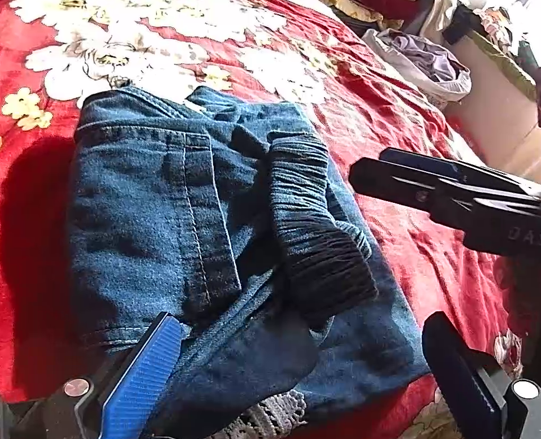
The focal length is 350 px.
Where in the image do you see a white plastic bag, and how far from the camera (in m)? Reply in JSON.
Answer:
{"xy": [424, 66], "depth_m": 1.447}

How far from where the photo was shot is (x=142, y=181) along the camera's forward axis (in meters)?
0.153

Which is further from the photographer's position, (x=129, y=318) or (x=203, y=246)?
(x=203, y=246)

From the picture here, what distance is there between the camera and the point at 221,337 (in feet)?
0.403

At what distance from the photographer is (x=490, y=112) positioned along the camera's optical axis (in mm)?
1470

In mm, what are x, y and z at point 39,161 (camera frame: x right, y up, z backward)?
(-139, 35, -173)

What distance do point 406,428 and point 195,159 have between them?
21.9cm

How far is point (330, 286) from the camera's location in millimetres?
146

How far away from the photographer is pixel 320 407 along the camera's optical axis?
14.8 centimetres

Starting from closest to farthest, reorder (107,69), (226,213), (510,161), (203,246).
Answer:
(203,246) → (226,213) → (107,69) → (510,161)

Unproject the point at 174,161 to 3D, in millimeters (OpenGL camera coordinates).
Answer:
(-46, 28, -160)

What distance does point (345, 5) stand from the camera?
1.528m

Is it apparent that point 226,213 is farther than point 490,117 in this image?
No

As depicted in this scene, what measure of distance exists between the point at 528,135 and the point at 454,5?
35.22 inches

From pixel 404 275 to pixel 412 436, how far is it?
4.95 inches

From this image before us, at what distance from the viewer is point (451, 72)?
1435 millimetres

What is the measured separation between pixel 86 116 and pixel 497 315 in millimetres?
372

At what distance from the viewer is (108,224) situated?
0.451 ft
